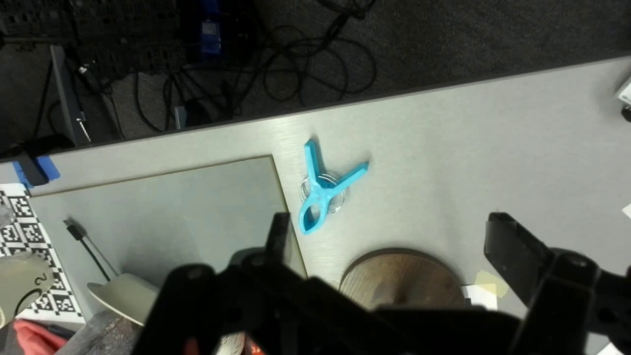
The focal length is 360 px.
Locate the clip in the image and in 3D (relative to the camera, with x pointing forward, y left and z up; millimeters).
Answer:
[320, 193], at (449, -5, -18)

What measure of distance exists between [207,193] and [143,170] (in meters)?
0.098

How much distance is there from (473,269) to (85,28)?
878 mm

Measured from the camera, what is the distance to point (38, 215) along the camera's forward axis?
58.0 centimetres

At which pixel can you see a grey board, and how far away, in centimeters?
[196, 207], 51.2 centimeters

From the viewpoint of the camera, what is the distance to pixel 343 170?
1.486 ft

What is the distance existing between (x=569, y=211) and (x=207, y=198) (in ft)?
1.476

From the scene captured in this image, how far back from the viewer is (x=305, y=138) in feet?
1.464

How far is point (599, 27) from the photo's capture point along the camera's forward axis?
0.951 meters

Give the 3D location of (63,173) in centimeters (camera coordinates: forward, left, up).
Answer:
(54.0, 37.8, 0.6)

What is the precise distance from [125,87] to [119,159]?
93.9cm

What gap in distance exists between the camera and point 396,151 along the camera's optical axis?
43.0cm

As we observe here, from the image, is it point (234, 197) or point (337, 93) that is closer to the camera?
point (234, 197)

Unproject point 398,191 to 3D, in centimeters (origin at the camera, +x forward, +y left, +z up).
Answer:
(44.8, -10.1, -1.6)

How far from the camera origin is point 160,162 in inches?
19.61

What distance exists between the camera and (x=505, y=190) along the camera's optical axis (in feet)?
1.380

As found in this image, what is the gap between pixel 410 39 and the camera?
1.057 m

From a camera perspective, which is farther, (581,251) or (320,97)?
(320,97)

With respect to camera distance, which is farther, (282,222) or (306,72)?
(306,72)
